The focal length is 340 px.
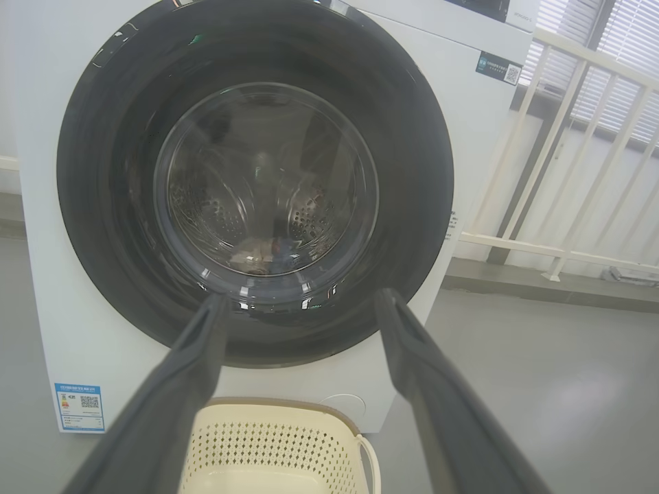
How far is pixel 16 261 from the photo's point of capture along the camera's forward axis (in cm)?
98.4

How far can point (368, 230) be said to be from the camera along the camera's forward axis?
1.617 ft

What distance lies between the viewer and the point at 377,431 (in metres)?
0.69

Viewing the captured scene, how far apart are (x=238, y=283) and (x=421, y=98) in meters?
0.35

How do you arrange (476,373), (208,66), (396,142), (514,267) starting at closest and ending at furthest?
1. (208,66)
2. (396,142)
3. (476,373)
4. (514,267)

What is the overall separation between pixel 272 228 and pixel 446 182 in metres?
0.24

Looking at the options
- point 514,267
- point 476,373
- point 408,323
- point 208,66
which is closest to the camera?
point 408,323

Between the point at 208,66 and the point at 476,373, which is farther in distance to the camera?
the point at 476,373

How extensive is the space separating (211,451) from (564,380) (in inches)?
44.08

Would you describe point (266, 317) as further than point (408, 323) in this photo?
Yes

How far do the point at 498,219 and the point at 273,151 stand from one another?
1.60 meters

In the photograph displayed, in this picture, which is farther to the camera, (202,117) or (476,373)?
(476,373)

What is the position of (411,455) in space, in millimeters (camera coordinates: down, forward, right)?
(437, 677, 172)

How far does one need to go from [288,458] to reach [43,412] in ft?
1.53

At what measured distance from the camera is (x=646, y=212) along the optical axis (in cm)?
187.2

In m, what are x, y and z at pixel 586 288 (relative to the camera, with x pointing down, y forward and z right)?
(0.225, 1.814, 1.383)

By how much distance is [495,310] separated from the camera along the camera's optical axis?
148.1 centimetres

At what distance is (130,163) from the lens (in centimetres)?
38.6

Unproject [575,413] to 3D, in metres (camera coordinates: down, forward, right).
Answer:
(0.478, 0.942, 0.708)

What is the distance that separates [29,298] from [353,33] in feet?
3.34

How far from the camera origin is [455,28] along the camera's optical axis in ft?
1.38

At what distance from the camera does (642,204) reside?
1.86 meters

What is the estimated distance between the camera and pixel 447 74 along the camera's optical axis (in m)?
0.44
